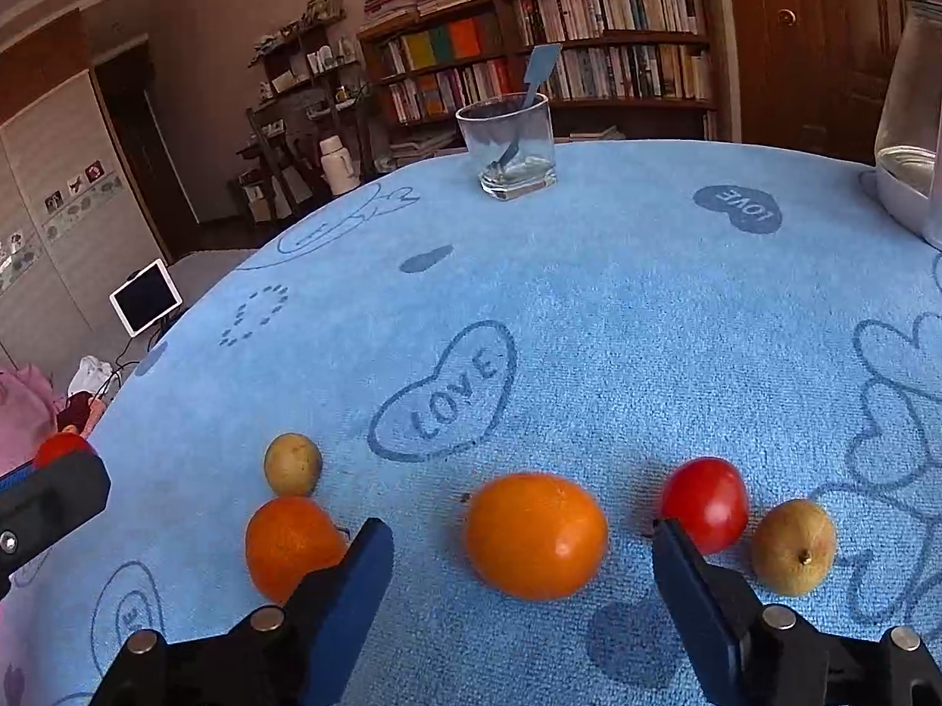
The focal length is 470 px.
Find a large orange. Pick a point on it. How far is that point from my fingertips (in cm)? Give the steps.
Where the fingertips would meet: at (522, 535), depth ≈ 12.9 cm
Large orange: at (534, 531), depth ≈ 12.1 cm
Forward = object depth − fingertip depth = 12.1 − 12.9 = -0.8 cm
Right of the fingertips ≈ 0.3 cm
Down from the fingertips ≈ -0.3 cm
Straight-line distance = √(forward² + right² + down²) = √((-0.8)² + 0.3² + (-0.3)²) = 0.9 cm
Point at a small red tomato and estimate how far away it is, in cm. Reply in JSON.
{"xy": [703, 493], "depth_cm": 12.3}
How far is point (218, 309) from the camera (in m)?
0.308
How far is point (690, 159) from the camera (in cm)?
34.2
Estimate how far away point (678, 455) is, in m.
0.158
